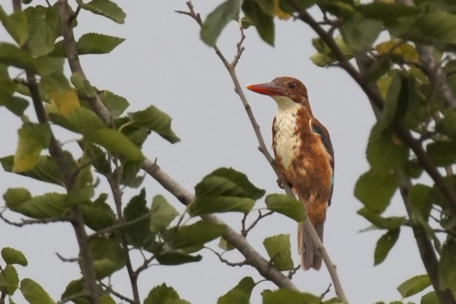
* **dist the thin twig seen at (122, 224) to the surface at (15, 102):** 0.20 m
* **the thin twig seen at (122, 224) distance from viewpoint:** 1.33 m
* **the surface at (428, 155) z distance from camera:** 1.28 m
* **distance the green leaf seen at (227, 185) to the surface at (428, 155):** 0.25 m
* **the green leaf seen at (227, 185) depth (from camera):** 1.35 m
* **camera range to the surface at (6, 58):** 1.26 m
